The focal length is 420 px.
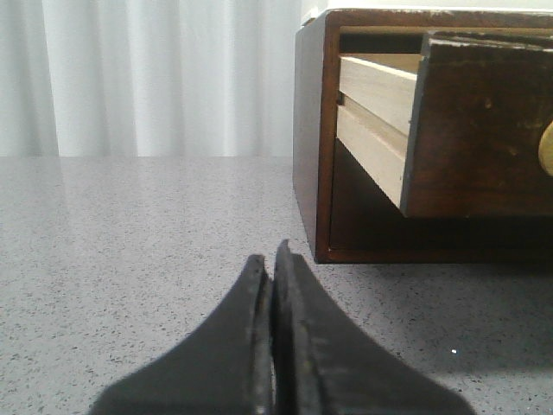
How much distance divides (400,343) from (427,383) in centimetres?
22.9

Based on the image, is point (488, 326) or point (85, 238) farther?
point (85, 238)

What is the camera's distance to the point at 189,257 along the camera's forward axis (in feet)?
1.269

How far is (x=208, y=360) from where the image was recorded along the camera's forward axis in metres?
0.067

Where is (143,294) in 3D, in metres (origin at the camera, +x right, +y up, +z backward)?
(-0.103, -0.081, -0.326)

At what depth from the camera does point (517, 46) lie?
0.551ft

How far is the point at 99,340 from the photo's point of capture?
0.895ft

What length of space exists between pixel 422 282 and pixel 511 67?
0.710 ft

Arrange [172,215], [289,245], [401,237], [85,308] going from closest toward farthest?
1. [85,308]
2. [401,237]
3. [289,245]
4. [172,215]

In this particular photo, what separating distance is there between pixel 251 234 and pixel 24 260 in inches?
8.16

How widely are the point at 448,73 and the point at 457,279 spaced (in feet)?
0.759

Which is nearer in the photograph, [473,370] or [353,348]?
[353,348]

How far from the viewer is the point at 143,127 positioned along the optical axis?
766mm

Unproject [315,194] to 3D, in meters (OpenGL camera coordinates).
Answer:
(0.033, -0.006, -0.366)

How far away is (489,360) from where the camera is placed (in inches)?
10.08

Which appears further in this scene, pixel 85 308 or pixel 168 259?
pixel 168 259

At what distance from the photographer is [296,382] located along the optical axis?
0.243ft

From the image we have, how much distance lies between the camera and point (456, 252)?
0.375 metres

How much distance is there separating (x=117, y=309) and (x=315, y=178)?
186mm

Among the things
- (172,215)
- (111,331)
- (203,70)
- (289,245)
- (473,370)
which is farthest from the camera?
(203,70)

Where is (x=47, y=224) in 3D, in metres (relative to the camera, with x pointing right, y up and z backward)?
(-0.249, -0.039, -0.464)

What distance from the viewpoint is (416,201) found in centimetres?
18.8

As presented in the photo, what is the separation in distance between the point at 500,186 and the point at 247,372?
0.163 metres
